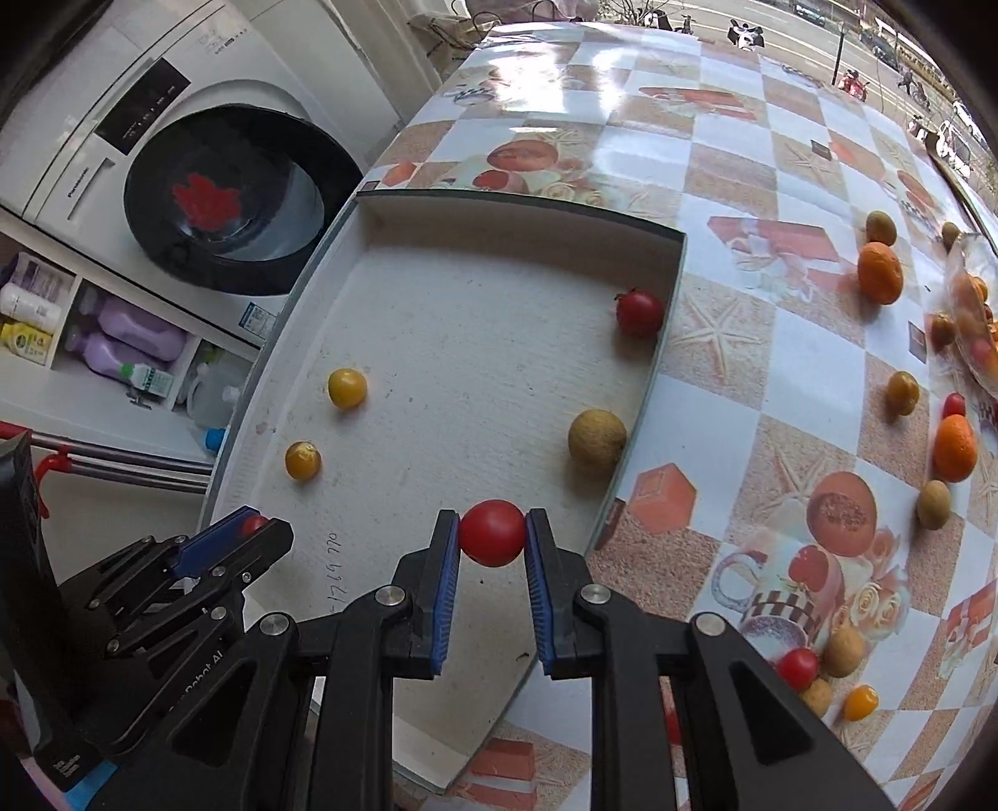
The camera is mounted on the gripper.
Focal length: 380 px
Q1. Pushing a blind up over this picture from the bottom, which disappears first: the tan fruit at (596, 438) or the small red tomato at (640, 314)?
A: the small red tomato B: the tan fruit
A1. B: the tan fruit

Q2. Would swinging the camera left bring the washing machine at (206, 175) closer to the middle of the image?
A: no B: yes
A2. B: yes

